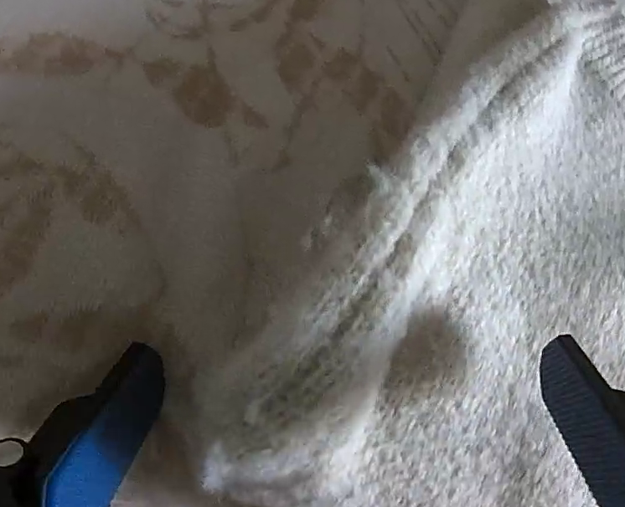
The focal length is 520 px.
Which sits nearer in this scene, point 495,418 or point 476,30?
point 495,418

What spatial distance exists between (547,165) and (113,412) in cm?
15.5

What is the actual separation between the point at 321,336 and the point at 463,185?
2.42 inches

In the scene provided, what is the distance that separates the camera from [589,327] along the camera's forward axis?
16.6 centimetres

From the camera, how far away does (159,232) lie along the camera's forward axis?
0.113m

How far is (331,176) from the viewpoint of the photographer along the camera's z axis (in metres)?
0.137

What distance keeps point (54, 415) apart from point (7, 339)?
0.079ft

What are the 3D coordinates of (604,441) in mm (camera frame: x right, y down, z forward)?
(50, 35, 77)

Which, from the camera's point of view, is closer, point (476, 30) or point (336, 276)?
point (336, 276)

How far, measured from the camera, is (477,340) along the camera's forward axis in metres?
0.140

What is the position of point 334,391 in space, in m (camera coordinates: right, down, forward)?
(0.005, 0.032, 0.119)

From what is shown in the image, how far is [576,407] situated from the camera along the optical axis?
90mm

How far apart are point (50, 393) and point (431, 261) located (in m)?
0.099

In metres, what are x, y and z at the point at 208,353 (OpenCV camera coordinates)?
(-0.023, 0.023, 0.114)

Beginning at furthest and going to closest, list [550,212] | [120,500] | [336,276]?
1. [550,212]
2. [336,276]
3. [120,500]

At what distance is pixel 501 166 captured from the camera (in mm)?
152

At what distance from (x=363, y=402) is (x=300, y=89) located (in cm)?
8.4

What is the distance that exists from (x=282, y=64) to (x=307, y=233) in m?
0.047

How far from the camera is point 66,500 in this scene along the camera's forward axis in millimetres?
70

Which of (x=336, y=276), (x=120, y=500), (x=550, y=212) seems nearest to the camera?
(x=120, y=500)

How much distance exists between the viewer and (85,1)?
0.110 meters

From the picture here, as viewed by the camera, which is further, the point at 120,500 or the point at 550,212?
the point at 550,212

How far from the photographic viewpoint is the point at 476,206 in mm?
146
